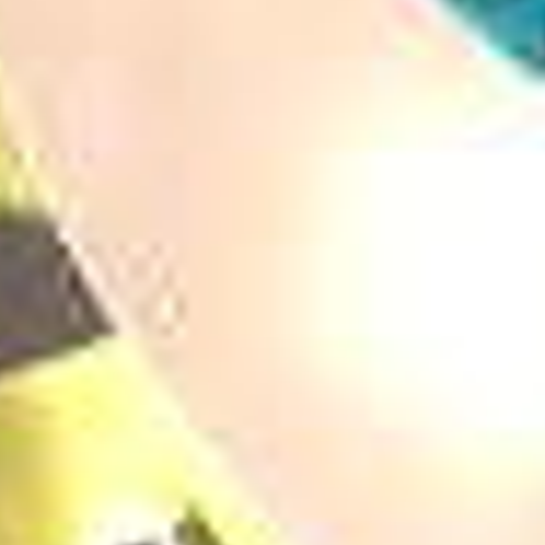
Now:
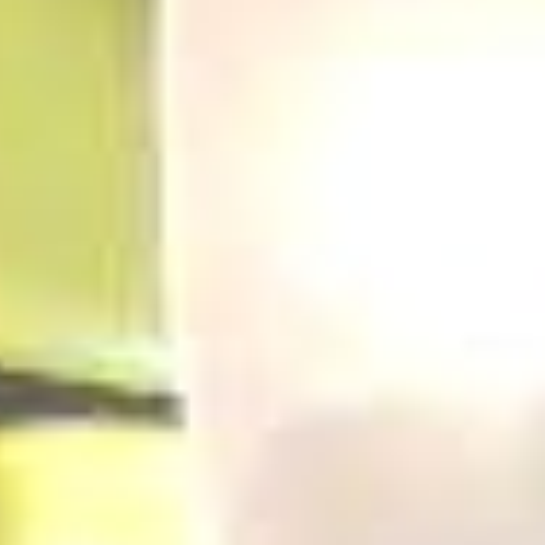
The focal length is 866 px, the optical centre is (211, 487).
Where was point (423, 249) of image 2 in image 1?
out of view
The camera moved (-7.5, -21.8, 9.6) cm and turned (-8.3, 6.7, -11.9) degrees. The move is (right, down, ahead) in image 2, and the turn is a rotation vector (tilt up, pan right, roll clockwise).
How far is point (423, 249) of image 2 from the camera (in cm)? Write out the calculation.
In image 1: out of view, so can't triangulate
Depth by eye ≈ 14.5 cm
